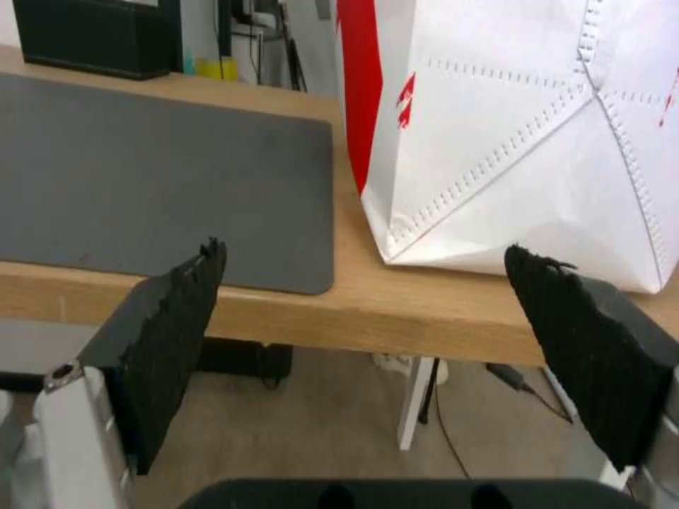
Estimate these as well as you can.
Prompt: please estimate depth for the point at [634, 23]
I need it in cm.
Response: 17.6

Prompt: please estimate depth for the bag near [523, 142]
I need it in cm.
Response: 19.3

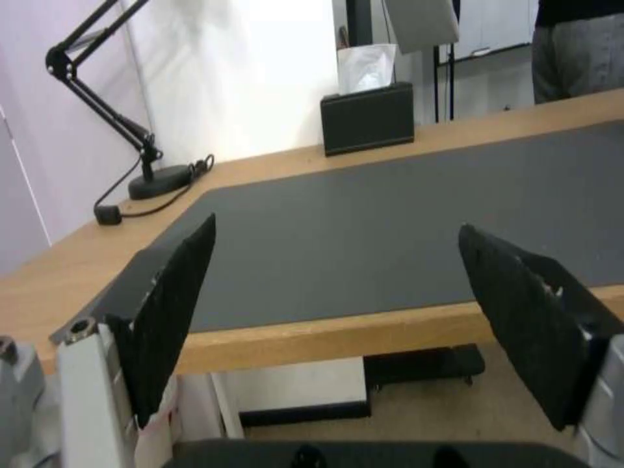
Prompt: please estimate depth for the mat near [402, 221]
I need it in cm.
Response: 37.8

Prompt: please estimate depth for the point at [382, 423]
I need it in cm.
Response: 113.6

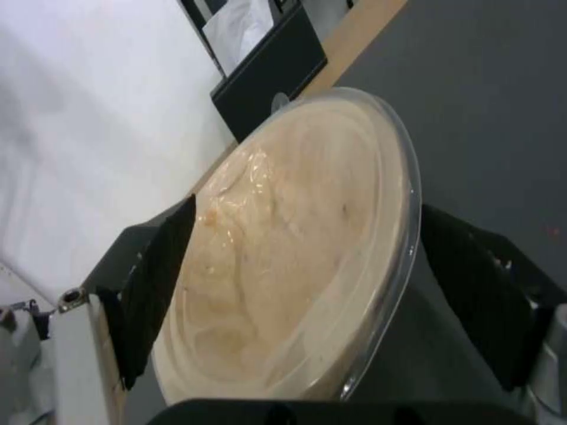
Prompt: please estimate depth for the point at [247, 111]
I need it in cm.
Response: 48.9

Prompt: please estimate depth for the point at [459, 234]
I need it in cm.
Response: 9.7

